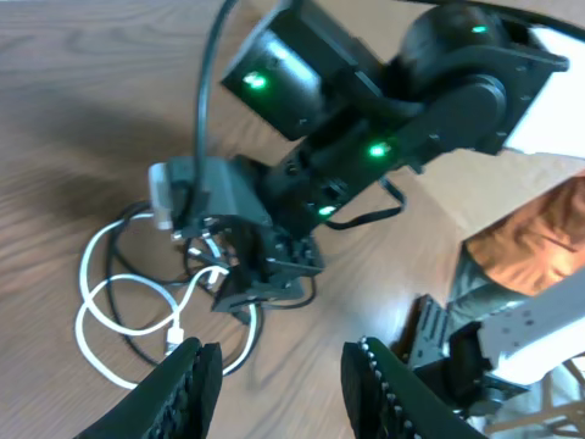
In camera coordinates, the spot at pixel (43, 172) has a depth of 417 mm.
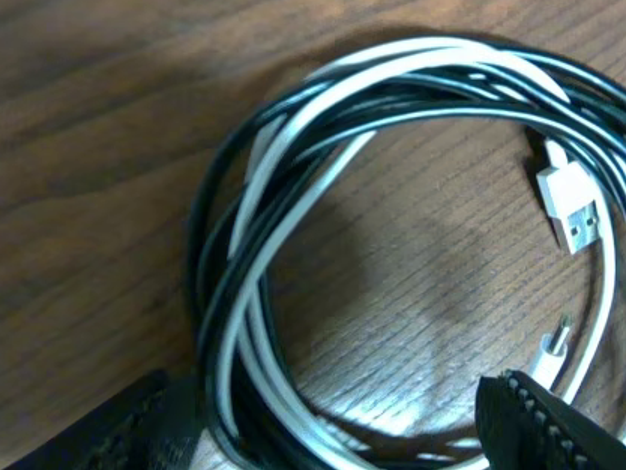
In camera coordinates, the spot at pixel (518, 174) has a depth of 139 mm.
